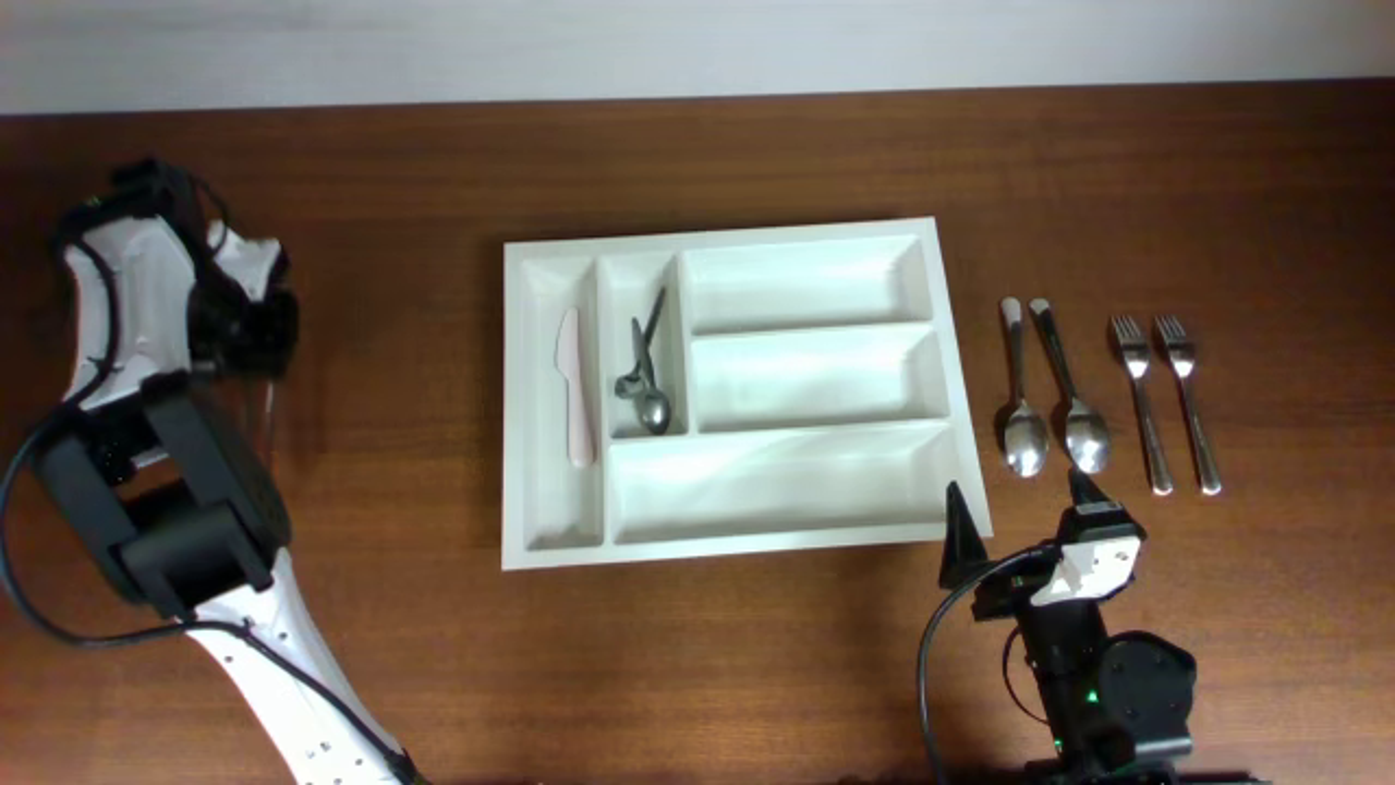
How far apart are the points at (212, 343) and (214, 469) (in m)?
0.29
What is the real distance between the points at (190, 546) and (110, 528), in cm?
4.2
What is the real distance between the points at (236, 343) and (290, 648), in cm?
31.6
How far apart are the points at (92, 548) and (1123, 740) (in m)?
0.61
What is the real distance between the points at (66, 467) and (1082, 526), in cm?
68.4
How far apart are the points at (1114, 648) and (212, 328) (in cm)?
69.8
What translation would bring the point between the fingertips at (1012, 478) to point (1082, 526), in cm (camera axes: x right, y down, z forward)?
5.4, 3.7, -0.1
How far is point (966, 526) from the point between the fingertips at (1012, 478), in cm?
7.3
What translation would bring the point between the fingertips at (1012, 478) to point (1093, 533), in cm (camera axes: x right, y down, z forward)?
6.1, 4.2, -0.4
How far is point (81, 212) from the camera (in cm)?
67.4
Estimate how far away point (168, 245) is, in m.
0.67
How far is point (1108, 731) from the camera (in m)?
0.62
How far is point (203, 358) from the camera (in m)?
0.84
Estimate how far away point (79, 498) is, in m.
0.54
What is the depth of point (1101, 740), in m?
0.63
